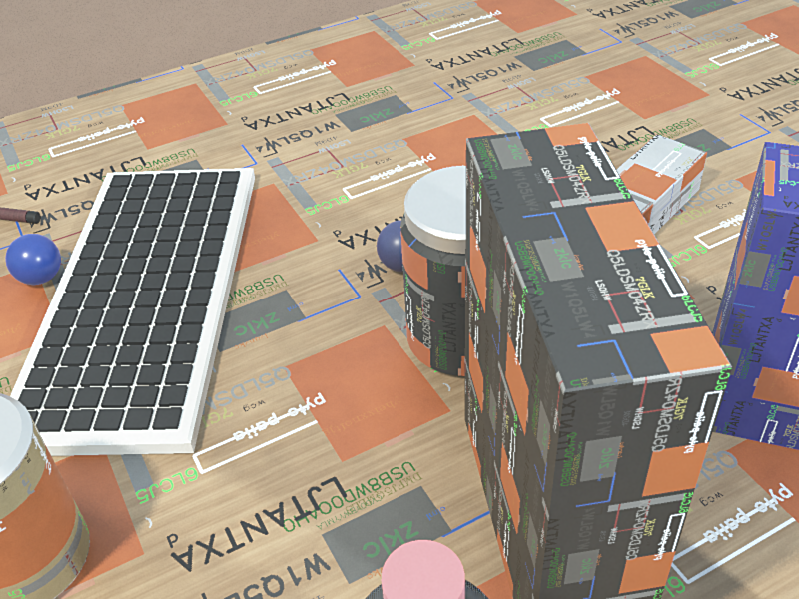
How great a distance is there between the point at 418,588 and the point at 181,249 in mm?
442

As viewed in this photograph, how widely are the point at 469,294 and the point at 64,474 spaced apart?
0.935 ft

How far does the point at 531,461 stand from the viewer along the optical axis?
0.383m

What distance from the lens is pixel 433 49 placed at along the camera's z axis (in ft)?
3.110

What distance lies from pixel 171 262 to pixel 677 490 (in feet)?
1.468

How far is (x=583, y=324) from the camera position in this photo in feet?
1.096

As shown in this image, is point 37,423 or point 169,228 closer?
point 37,423

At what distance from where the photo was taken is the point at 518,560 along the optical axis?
1.475 ft

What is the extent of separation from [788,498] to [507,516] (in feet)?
0.599

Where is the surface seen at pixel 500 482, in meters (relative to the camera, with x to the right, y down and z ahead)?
(0.054, 0.097, 0.471)

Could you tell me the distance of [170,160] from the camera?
81.6cm

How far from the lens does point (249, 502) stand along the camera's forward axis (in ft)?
1.769

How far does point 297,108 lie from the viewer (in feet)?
2.864

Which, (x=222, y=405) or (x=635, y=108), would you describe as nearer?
(x=222, y=405)

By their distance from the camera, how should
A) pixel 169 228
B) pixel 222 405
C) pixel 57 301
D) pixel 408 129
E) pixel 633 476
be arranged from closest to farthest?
pixel 633 476 → pixel 222 405 → pixel 57 301 → pixel 169 228 → pixel 408 129

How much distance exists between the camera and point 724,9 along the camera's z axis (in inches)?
38.74

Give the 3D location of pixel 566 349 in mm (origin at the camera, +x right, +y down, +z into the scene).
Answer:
(61, 18, 325)
